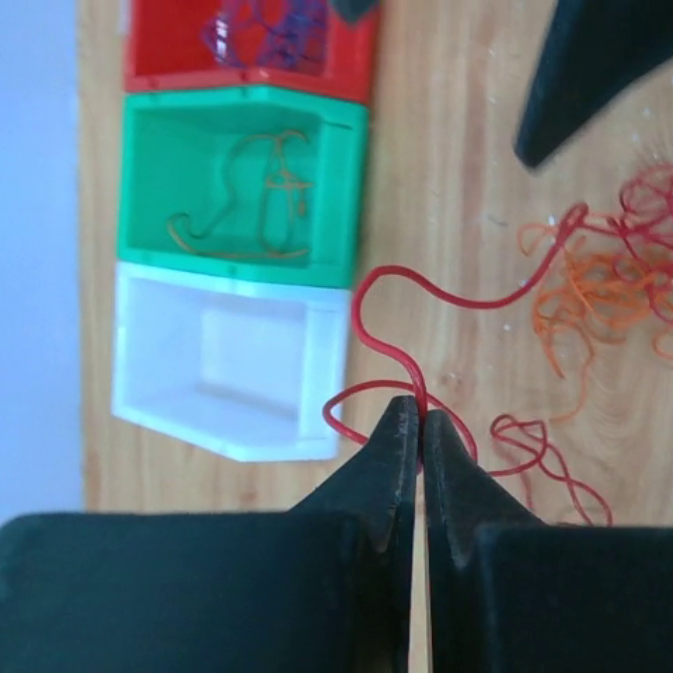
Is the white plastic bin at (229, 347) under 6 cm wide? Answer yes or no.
No.
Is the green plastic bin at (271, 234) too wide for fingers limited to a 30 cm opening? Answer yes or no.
No.
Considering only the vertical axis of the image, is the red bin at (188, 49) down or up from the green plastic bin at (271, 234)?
Up.
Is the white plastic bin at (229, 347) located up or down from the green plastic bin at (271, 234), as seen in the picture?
Down.
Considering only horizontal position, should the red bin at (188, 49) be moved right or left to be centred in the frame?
Right.
